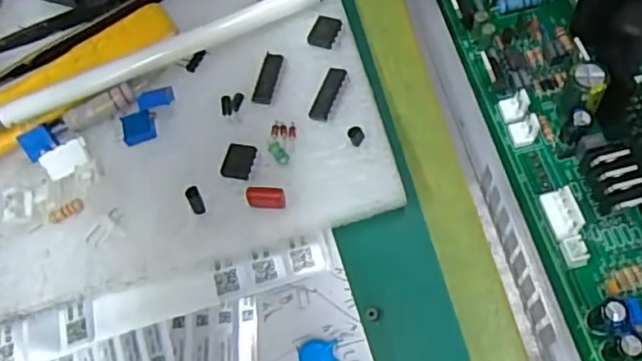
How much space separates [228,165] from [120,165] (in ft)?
0.121

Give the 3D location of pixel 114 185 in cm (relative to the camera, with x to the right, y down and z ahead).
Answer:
(-6.5, 0.1, 19.6)

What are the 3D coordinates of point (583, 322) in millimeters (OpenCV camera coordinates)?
(78, 42, 179)

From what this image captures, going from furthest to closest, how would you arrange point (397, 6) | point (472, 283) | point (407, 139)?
point (397, 6), point (407, 139), point (472, 283)

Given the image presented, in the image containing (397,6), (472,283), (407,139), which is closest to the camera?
(472,283)

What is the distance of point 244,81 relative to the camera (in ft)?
0.686

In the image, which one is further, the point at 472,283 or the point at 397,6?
the point at 397,6

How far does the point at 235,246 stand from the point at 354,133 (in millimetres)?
50

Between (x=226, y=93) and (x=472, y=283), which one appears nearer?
(x=472, y=283)

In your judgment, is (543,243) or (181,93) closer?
(543,243)

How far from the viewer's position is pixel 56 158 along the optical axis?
0.199 meters

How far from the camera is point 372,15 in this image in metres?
0.224

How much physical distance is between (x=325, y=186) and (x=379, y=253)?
26 mm

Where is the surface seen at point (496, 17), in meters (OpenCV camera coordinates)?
(0.068, -0.063, 0.233)

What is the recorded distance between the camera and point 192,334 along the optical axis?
18.2cm

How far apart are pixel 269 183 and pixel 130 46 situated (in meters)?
0.077

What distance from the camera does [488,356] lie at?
164mm

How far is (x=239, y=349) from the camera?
0.179 metres

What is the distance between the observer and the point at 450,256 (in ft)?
0.588

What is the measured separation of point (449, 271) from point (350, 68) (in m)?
0.075

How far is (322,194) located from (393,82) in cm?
5.2

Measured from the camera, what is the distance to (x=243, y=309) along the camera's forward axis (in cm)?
18.5

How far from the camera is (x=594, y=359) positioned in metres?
0.175
